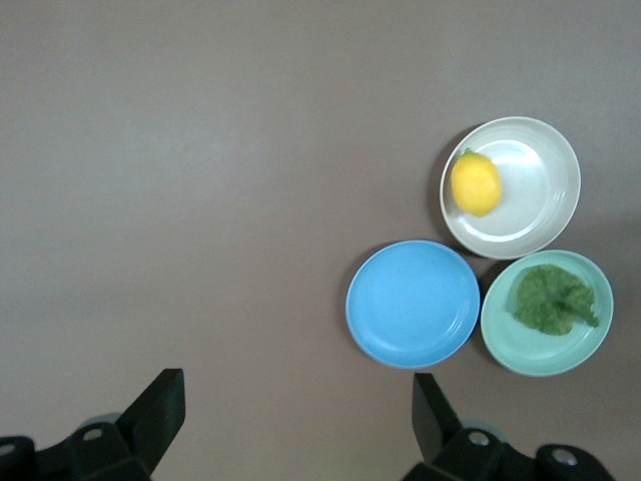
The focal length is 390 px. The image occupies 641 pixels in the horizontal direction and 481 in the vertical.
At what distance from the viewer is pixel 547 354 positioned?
0.602 meters

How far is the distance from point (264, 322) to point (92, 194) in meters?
0.316

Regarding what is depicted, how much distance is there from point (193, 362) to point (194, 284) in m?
0.129

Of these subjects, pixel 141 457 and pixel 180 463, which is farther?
pixel 180 463

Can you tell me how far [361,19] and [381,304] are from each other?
404mm

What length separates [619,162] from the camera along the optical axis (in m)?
0.559

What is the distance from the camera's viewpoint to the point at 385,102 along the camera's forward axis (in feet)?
1.786

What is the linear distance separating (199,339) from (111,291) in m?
0.153

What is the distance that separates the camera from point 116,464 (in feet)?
0.283

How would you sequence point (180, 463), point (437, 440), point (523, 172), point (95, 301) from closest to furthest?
point (437, 440) → point (523, 172) → point (95, 301) → point (180, 463)

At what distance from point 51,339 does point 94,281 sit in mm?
123

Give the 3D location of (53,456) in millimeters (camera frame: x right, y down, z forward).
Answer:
(-71, 56, 101)

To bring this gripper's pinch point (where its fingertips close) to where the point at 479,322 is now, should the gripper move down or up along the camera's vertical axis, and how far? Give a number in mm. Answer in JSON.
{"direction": "down", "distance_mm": 58}

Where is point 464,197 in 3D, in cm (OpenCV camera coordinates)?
(18.7, -6.2, 51.5)

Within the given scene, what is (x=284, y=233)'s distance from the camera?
1.894 feet

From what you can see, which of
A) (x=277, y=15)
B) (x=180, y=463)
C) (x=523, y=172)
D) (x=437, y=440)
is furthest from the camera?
(x=180, y=463)

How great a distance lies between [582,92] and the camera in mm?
543

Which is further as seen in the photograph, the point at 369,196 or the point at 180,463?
the point at 180,463

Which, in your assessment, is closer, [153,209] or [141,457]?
[141,457]

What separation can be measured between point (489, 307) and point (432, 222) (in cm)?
15.4

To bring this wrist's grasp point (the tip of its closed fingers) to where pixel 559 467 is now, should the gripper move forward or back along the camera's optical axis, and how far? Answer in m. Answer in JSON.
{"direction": "back", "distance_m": 0.072}

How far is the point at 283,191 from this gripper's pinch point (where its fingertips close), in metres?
0.428

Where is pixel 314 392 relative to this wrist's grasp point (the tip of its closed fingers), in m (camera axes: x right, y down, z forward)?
(-0.004, 0.175, 0.459)

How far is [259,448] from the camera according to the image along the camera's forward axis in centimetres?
64.1

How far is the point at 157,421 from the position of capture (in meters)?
0.126

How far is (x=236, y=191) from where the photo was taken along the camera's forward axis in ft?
1.856

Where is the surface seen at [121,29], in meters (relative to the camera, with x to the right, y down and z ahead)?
(-0.276, -0.294, 0.525)
